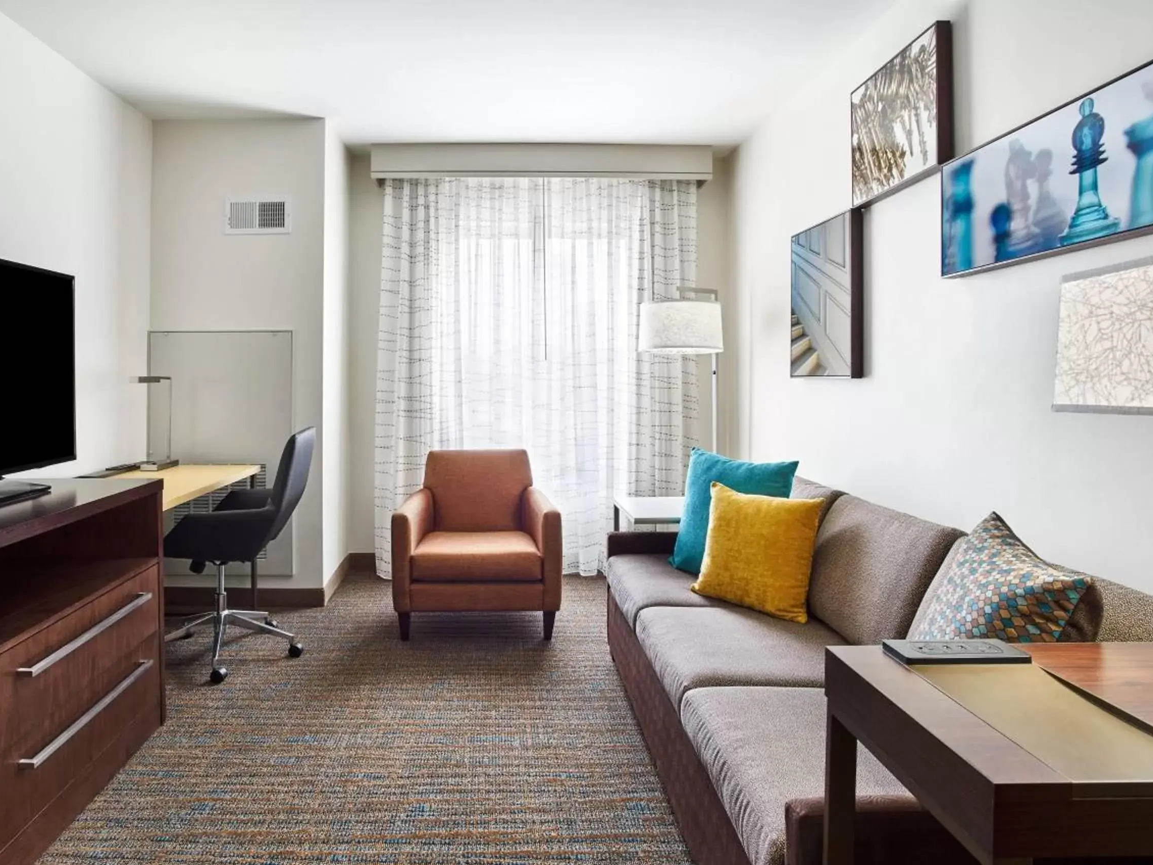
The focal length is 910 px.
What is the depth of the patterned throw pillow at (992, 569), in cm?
174.6
